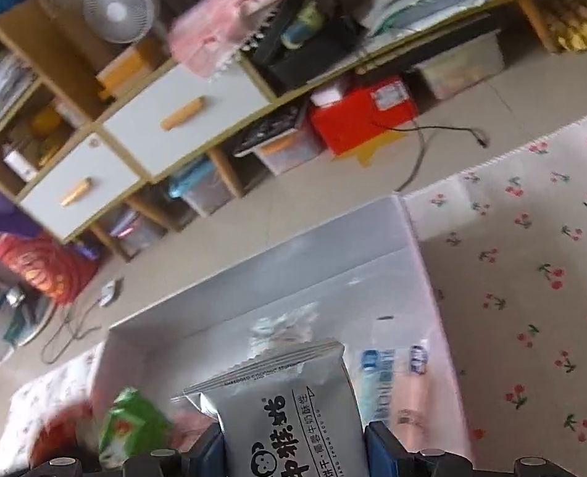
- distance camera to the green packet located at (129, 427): 24.3 centimeters
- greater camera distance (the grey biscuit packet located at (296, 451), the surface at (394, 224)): The surface at (394, 224)
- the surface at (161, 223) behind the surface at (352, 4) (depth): 33.4 centimeters
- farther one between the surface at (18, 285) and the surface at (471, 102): The surface at (18, 285)
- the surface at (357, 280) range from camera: 30.1 centimeters
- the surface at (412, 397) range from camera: 20.4 centimeters
